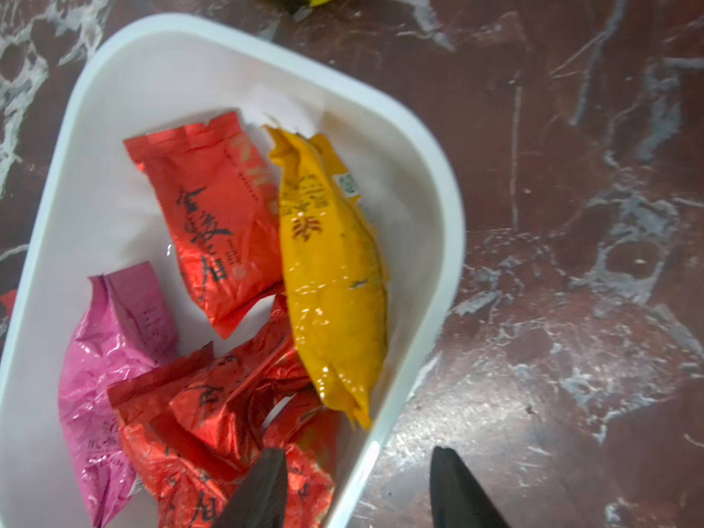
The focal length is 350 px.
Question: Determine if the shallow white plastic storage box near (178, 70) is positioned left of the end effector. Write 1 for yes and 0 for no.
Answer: 1

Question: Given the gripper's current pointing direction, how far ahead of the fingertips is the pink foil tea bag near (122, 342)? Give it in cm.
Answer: 6.3 centimetres

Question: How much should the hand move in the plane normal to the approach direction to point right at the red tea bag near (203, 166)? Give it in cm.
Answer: left by 7.5 centimetres, up by 5.2 centimetres

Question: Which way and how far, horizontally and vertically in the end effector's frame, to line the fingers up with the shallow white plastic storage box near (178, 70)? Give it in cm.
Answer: left by 7.4 centimetres, up by 9.0 centimetres

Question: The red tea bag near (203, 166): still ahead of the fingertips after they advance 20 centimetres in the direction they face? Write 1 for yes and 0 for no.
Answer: 0

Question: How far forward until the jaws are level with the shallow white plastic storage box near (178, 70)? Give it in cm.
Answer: 9.9 centimetres

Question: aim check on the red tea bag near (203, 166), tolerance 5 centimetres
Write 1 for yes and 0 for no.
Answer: 0

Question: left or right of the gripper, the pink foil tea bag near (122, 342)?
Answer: left

